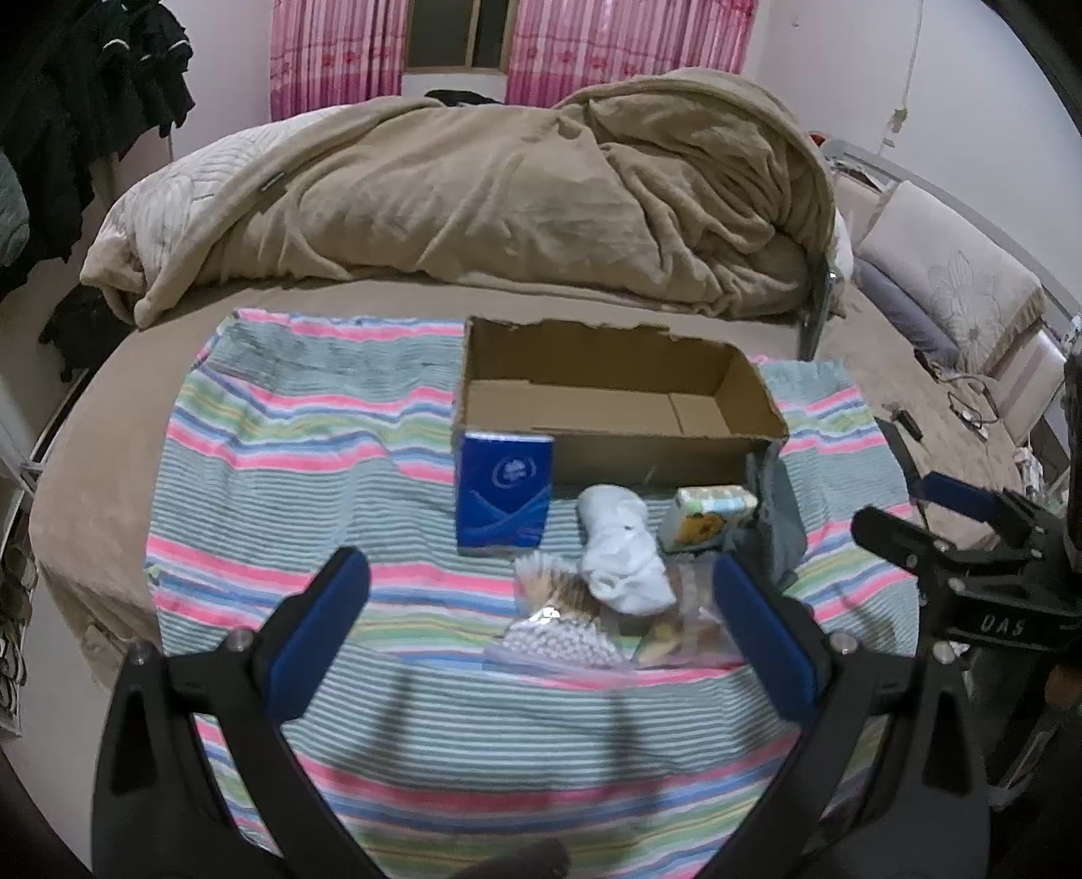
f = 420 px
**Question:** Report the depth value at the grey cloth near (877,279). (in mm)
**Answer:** Around 961 mm.

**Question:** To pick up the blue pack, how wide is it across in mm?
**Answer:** Approximately 58 mm.

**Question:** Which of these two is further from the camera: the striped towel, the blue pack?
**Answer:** The striped towel, by depth.

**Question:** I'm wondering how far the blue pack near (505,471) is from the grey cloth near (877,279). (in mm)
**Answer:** Close to 1465 mm.

